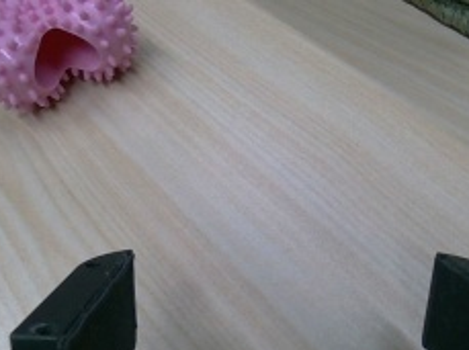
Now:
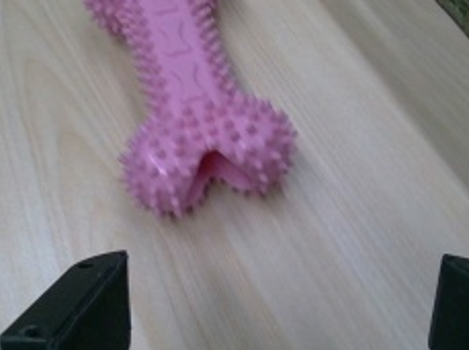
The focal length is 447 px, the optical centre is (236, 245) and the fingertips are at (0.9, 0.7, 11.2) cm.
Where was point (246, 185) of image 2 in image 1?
[99, 64]
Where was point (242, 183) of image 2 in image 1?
[96, 64]
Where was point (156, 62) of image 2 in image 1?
out of view
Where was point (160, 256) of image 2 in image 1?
[29, 149]
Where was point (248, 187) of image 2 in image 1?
[102, 65]
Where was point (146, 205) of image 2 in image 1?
out of view
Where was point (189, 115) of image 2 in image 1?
[24, 4]
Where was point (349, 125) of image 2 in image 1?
[194, 15]
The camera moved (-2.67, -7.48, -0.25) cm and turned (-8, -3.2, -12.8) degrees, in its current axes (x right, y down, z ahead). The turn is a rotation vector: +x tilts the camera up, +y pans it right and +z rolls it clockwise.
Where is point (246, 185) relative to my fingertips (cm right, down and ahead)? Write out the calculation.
Match in image 1: (99, 64)
Lens distortion: small
With the camera's turn undone = (99, 64) rotated by (8, 3.2, 12.8) degrees = (170, -36)
Shift in y = -36 - 185 = -221 px
Pixels from centre = -36 - 245 = -281 px
Depth = (focal length × move down - pixels from centre × move ahead) / shift = (447 × (-7.48) - (-281) × (-0.25)) / (-221) = (-3343.56 - 70.25) / (-221) = -3413.81 / (-221) = 15.4 cm
Right of the camera = (x - centre x) × depth / focal length = (246 - 236) × 15.4 / 447 = 0.3 cm
Down from the camera = (y - centre y) × depth / focal length = (185 - 245) × 15.4 / 447 = -2.1 cm
From the fingertips = (right, down, depth) - fingertips = (0.3, -2.1, 15.4) - (0.9, 0.7, 11.2) = (-0.6, -2.8, 4.2) cm
Is that point where the fingertips would close? no
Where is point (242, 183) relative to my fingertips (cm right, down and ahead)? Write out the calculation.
Match in image 1: (96, 64)
Lens distortion: small
With the camera's turn undone = (96, 64) rotated by (8, 3.2, 12.8) degrees = (167, -36)
Shift in y = -36 - 183 = -219 px
Pixels from centre = -36 - 245 = -281 px
Depth = (focal length × move down - pixels from centre × move ahead) / shift = (447 × (-7.48) - (-281) × (-0.25)) / (-219) = (-3343.56 - 70.25) / (-219) = -3413.81 / (-219) = 15.6 cm
Right of the camera = (x - centre x) × depth / focal length = (242 - 236) × 15.6 / 447 = 0.2 cm
Down from the camera = (y - centre y) × depth / focal length = (183 - 245) × 15.6 / 447 = -2.2 cm
From the fingertips = (right, down, depth) - fingertips = (0.2, -2.2, 15.6) - (0.9, 0.7, 11.2) = (-0.7, -2.9, 4.4) cm
Is that point where the fingertips would close? no
